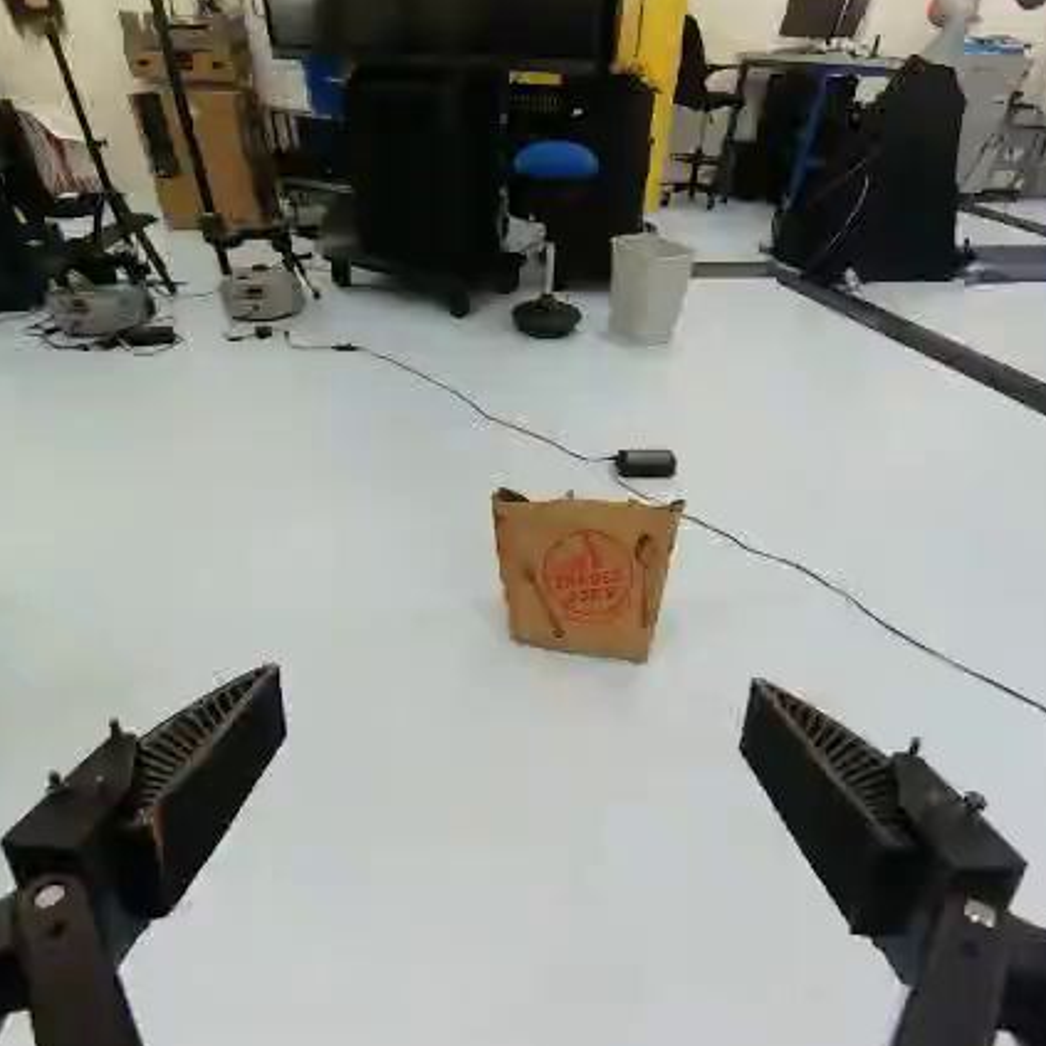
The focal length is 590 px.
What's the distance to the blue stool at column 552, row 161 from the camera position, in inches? 81.0 in
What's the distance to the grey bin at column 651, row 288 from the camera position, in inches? 95.8 in
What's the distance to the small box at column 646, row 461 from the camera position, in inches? 70.6 in
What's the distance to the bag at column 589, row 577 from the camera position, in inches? 47.4 in
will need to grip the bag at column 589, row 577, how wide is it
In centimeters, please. 33.2 cm
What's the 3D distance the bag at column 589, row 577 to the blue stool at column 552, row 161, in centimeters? 165.6 cm
